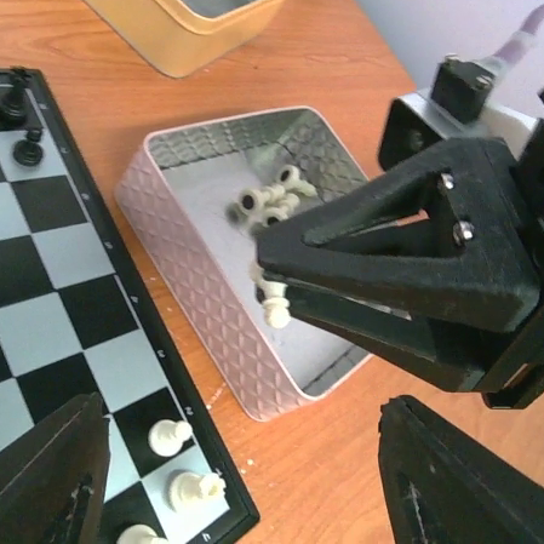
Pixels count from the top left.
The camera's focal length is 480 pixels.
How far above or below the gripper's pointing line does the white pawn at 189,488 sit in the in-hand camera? down by 106 millimetres
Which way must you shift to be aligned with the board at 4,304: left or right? left
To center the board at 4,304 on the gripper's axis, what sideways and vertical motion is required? left by 108 millimetres, down by 38 millimetres
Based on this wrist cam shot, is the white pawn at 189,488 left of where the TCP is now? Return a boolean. true
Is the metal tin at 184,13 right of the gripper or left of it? left
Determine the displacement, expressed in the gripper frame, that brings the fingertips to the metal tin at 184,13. left by 43 millimetres, up by 86 millimetres, forward by 299 millimetres
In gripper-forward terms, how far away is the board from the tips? 110 millimetres
